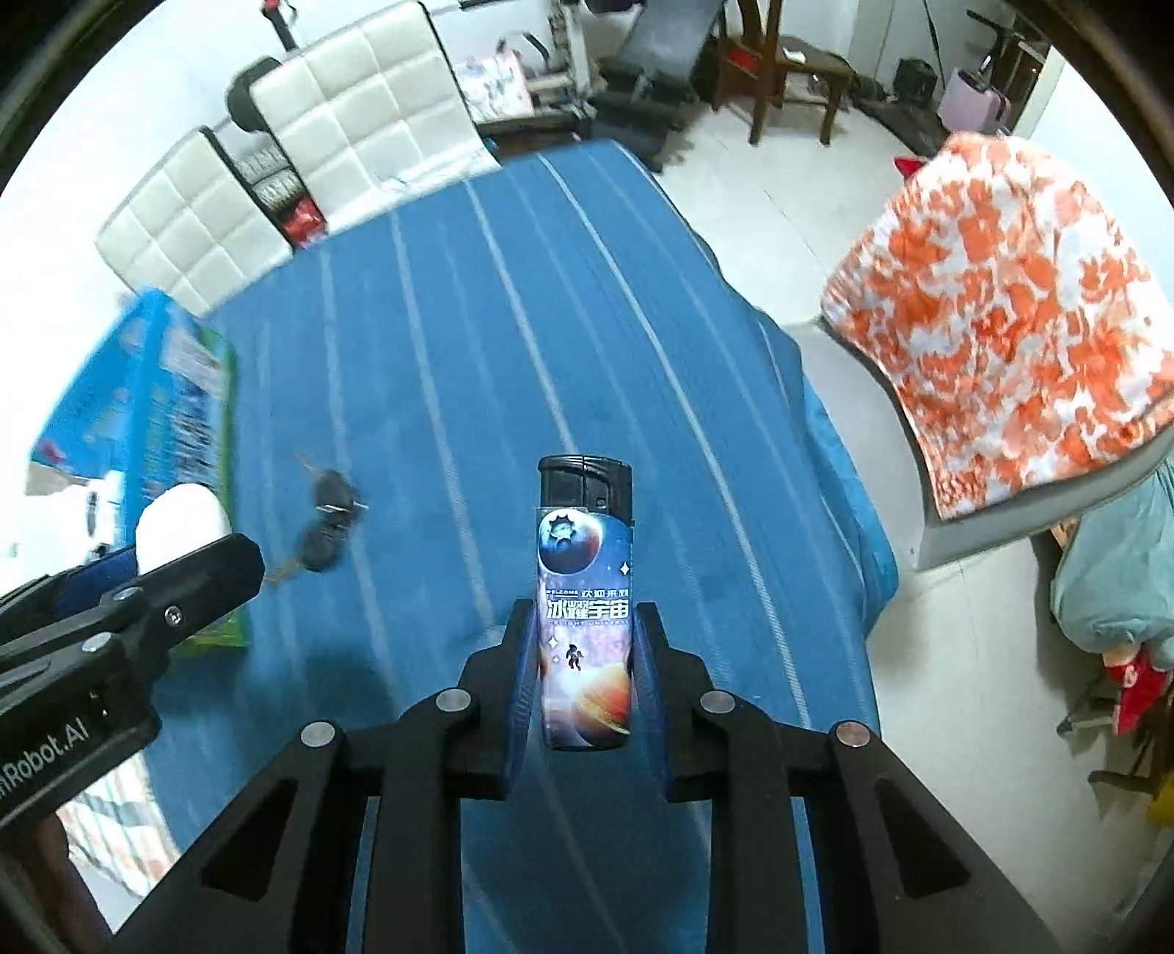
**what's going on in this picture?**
a gripper is holding a lighter with a space design over a table covered in a striped blue cloth, with chairs and other household things around the room.

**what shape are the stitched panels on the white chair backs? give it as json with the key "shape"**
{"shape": "square"}

**Planning a pinch grasp on the space-print lighter near (585,610): how wide is it? I need it in cm. Leave out the unit.**
2.4

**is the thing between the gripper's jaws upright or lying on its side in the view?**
upright

